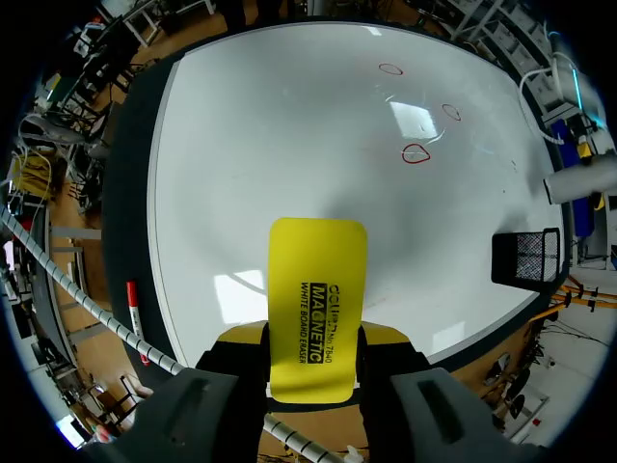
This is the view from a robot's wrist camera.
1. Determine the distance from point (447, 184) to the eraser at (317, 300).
9 inches
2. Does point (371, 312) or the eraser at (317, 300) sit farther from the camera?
point (371, 312)
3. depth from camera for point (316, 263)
4 inches
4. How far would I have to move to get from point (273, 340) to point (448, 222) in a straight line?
9 inches
